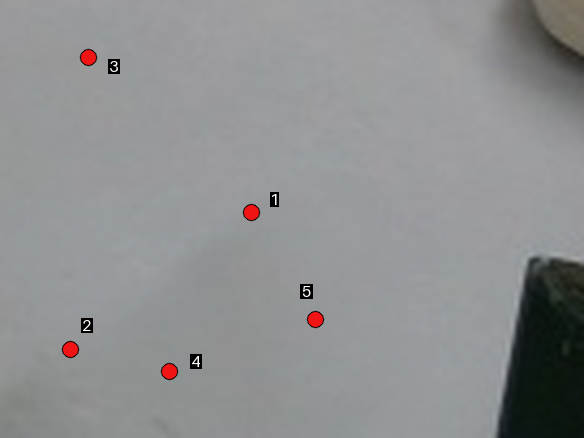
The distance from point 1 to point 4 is 3.4 cm.
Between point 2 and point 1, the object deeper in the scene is point 1.
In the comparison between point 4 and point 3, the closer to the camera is point 4.
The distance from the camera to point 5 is 15.9 cm.
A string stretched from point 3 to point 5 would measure 6.3 cm.
